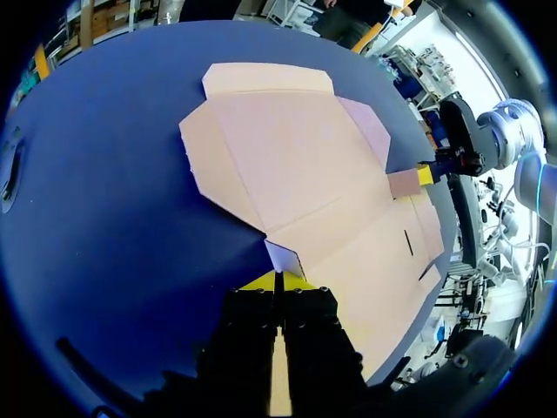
Has the box located at [296, 166] got more than 0.064 m of space between it and the camera? Answer: yes
What is the distance between the camera and the surface at [325, 83]? Answer: approx. 0.220 m
Distance of the surface at [151, 127] from the lens? Answer: approx. 0.118 m
Which one is more in the foreground, the surface at [302, 160] or the surface at [191, 329]? Answer: the surface at [191, 329]
does the surface at [282, 75] exceed 0.4 m in distance from the camera Answer: no
how far away is the box located at [296, 166] from the surface at [151, 127] Answer: approx. 0.134 m
